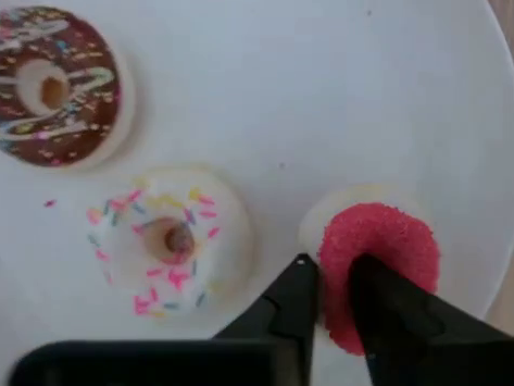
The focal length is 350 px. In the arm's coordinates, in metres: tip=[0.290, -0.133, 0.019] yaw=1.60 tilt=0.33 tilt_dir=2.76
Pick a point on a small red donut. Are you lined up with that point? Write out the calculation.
Small red donut: at (388, 261)
Spot straight below the gripper: (329, 260)
Gap right in the image ≈ 0.013 m
Gap up in the image ≈ 0.003 m
Image right, in the arm's axes = (cos(yaw), sin(yaw)) = (cos(1.60), sin(1.60)) = (-0.029, 1.000)
Image up, in the arm's axes = (-sin(yaw), cos(yaw)) = (-1.000, -0.029)
Move = gap right * image right + gap up * image up = 0.013 * (-0.029, 1.000) + 0.003 * (-1.000, -0.029) = (-0.003, 0.013) m
New position = tip + move = (0.290, -0.133) + (-0.003, 0.013) = (0.287, -0.120) m
Length of the move = sqrt((-0.003)^2 + 0.013^2) = 0.013 m
Lined up (within 0.02 m)? 0.013 < 0.02, so yes
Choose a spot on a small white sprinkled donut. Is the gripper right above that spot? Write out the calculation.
Small white sprinkled donut: at (168, 239)
Spot straight below the gripper: (329, 260)
Gap right in the image ≈ -0.050 m
Gap up in the image ≈ 0.006 m
Image right, in the arm's axes = (cos(yaw), sin(yaw)) = (cos(1.60), sin(1.60)) = (-0.029, 1.000)
Image up, in the arm's axes = (-sin(yaw), cos(yaw)) = (-1.000, -0.029)
Move = gap right * image right + gap up * image up = -0.050 * (-0.029, 1.000) + 0.006 * (-1.000, -0.029) = (-0.005, -0.050) m
New position = tip + move = (0.290, -0.133) + (-0.005, -0.050) = (0.285, -0.183) m
Length of the move = sqrt((-0.005)^2 + (-0.050)^2) = 0.050 m
Lined up (within 0.02 m)? 0.050 >= 0.02, so no
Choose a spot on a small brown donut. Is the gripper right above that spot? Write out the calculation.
Small brown donut: at (45, 88)
Spot straight below the gripper: (329, 260)
Gap right in the image ≈ -0.085 m
Gap up in the image ≈ 0.052 m
Image right, in the arm's axes = (cos(yaw), sin(yaw)) = (cos(1.60), sin(1.60)) = (-0.029, 1.000)
Image up, in the arm's axes = (-sin(yaw), cos(yaw)) = (-1.000, -0.029)
Move = gap right * image right + gap up * image up = -0.085 * (-0.029, 1.000) + 0.052 * (-1.000, -0.029) = (-0.050, -0.087) m
New position = tip + move = (0.290, -0.133) + (-0.050, -0.087) = (0.240, -0.220) m
Length of the move = sqrt((-0.050)^2 + (-0.087)^2) = 0.100 m
Lined up (within 0.02 m)? 0.100 >= 0.02, so no
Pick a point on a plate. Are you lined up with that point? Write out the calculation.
Plate: at (272, 109)
Spot straight below the gripper: (329, 260)
Gap right in the image ≈ -0.017 m
Gap up in the image ≈ 0.050 m
Image right, in the arm's axes = (cos(yaw), sin(yaw)) = (cos(1.60), sin(1.60)) = (-0.029, 1.000)
Image up, in the arm's axes = (-sin(yaw), cos(yaw)) = (-1.000, -0.029)
Move = gap right * image right + gap up * image up = -0.017 * (-0.029, 1.000) + 0.050 * (-1.000, -0.029) = (-0.050, -0.018) m
New position = tip + move = (0.290, -0.133) + (-0.050, -0.018) = (0.240, -0.151) m
Length of the move = sqrt((-0.050)^2 + (-0.018)^2) = 0.053 m
Lined up (within 0.02 m)? 0.053 >= 0.02, so no
